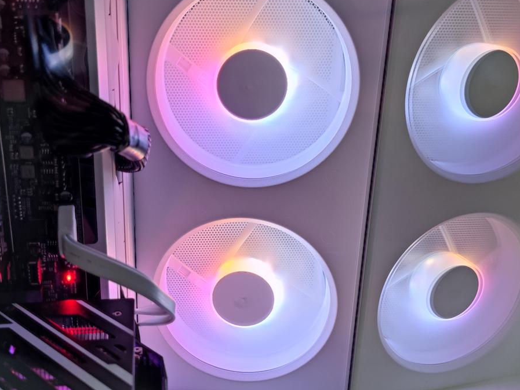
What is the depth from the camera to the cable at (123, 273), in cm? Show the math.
Edges: (57, 215), (172, 322)
Actual span across the line of sight ≈ 8.2 cm
Span in pixels = √((172 - 57)² + (322 - 215)²) = 157 px
Focal length ≈ 600 px
Distance = focal length · actual span / span in pixels = 600 · 8.2 / 157 = 31.3 cm
